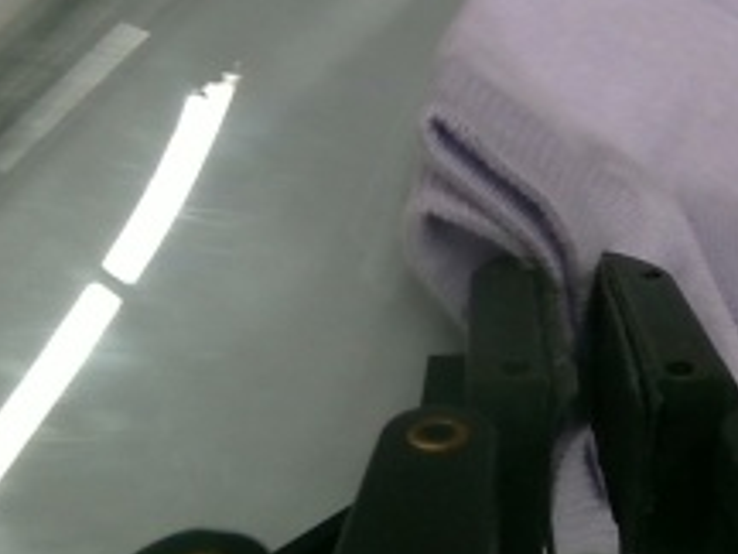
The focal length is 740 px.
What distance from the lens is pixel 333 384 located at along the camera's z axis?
11.3 cm

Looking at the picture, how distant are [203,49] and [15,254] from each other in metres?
0.04

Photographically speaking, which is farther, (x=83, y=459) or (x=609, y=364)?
(x=83, y=459)

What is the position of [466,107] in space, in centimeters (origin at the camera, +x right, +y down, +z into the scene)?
(1.4, -2.4, 10.2)

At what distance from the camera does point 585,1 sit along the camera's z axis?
4.15 inches

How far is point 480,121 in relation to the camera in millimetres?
101

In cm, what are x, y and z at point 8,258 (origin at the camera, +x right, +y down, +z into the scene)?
(-4.9, -0.3, 11.2)

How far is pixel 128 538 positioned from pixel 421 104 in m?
0.07

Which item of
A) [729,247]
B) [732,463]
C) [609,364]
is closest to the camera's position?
[732,463]

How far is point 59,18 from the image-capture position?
11.7cm

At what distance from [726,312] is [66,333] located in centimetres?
9.3

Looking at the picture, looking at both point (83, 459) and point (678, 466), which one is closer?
point (678, 466)

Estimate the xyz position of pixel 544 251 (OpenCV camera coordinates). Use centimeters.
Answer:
(2.3, -0.3, 9.6)

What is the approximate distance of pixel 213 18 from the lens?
120 millimetres

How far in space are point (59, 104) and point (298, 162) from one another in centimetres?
3.4

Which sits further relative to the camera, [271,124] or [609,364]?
[271,124]

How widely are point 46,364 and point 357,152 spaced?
0.175ft

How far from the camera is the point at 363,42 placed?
122 millimetres

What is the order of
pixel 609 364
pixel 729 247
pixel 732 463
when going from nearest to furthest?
1. pixel 732 463
2. pixel 609 364
3. pixel 729 247

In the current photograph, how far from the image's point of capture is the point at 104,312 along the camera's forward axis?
112 mm

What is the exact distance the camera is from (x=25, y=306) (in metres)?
0.11

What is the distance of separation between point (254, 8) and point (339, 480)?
0.243 feet

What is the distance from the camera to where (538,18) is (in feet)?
0.34
